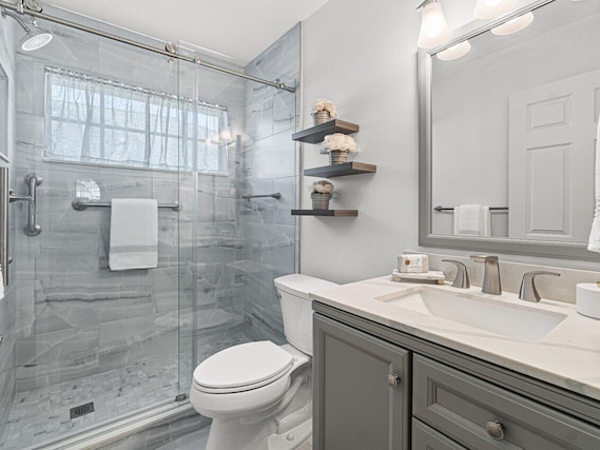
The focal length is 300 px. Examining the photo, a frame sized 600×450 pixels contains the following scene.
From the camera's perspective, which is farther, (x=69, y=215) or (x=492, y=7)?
(x=69, y=215)

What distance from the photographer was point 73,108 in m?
2.04

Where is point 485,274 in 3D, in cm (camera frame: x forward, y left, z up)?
(101, -64, -17)

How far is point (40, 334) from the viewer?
1.98 metres

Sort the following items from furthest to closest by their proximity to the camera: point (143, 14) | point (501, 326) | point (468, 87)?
point (143, 14)
point (468, 87)
point (501, 326)

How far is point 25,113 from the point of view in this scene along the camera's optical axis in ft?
6.26

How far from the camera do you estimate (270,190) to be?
2.26m

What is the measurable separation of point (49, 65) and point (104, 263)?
4.41 feet

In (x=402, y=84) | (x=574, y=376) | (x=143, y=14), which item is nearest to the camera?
(x=574, y=376)

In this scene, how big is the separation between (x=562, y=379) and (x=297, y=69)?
2.12m

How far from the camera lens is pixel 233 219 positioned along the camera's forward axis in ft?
7.94

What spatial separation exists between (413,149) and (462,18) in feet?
1.71

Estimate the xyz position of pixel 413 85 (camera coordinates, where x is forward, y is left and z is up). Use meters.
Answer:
(1.33, -0.51, 0.63)

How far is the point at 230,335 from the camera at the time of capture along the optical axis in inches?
93.3

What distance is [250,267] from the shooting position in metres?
2.42

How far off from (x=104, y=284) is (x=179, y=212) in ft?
2.37

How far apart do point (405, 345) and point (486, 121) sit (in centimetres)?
90

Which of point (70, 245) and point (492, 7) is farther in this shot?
point (70, 245)

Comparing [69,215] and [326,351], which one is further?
[69,215]

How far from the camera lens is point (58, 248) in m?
2.03

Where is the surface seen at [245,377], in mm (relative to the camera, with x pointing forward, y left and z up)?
(1301, 237, -664)

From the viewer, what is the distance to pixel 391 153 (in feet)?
4.70

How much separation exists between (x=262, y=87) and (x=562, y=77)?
1.84 metres
